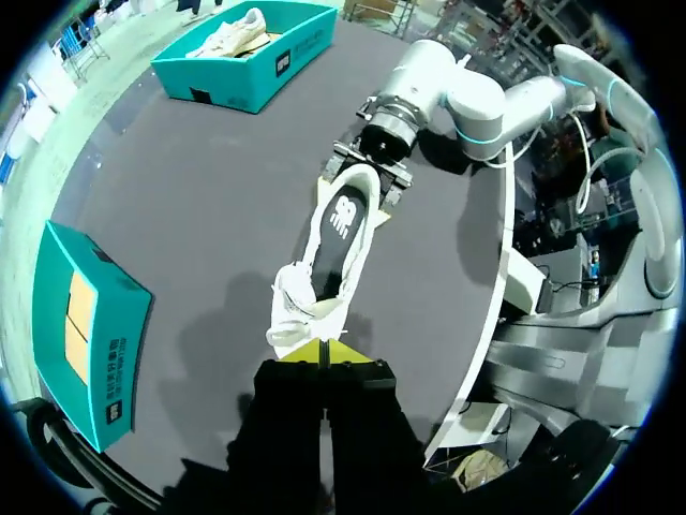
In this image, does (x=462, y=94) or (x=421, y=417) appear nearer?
(x=462, y=94)

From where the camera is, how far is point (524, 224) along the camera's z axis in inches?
49.63

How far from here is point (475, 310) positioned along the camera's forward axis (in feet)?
1.285

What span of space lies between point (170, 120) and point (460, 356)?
810mm

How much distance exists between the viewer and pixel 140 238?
12.17 inches

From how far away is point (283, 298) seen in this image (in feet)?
0.953

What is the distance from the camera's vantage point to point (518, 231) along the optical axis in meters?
1.232

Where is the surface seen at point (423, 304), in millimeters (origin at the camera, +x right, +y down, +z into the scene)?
(156, 83, 374)

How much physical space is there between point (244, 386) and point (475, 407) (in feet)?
2.635

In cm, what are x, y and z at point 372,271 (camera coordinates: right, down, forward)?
(6.0, 2.5, 36.8)

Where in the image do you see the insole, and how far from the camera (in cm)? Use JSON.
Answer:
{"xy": [341, 220], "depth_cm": 32.6}

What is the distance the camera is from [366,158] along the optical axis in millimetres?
313

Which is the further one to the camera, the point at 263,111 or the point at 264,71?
the point at 263,111

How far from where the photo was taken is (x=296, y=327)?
0.911ft

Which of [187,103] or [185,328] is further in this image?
[187,103]

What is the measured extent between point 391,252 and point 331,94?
0.369 meters

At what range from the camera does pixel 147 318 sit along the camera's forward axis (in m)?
0.293

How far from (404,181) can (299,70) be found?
0.397m
